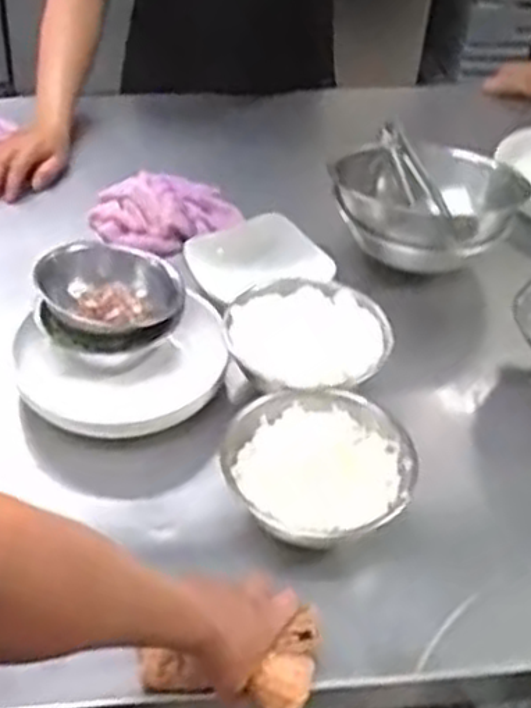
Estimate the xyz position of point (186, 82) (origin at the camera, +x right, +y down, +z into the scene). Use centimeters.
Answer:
(-13.4, -45.8, 159.9)

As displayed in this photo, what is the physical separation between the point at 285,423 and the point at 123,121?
0.721 m

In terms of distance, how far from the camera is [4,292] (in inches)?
47.94

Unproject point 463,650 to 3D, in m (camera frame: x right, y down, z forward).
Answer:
(0.164, 0.248, 0.815)

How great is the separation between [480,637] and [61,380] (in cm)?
48.7

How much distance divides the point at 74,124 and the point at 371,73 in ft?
1.996

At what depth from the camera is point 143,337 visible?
3.240 ft

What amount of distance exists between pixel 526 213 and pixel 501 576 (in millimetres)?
482

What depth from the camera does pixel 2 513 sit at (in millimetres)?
421

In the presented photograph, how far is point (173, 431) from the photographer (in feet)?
3.186

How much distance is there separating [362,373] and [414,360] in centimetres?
19.3

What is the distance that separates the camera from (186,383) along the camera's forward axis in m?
1.053

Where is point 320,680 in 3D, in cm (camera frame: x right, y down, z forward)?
(4.2, 26.0, 76.7)

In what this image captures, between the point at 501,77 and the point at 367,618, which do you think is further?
the point at 501,77

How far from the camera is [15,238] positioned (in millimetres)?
1260

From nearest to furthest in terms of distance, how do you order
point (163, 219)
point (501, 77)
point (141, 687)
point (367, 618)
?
point (141, 687) < point (367, 618) < point (163, 219) < point (501, 77)

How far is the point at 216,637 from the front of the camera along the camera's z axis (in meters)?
0.637

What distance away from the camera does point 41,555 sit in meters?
0.434

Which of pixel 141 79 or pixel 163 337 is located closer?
pixel 163 337

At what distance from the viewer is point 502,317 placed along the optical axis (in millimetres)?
1114

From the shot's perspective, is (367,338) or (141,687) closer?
(141,687)

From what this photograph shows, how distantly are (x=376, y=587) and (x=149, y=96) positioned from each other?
3.159ft

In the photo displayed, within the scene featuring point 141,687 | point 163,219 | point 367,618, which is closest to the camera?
point 141,687
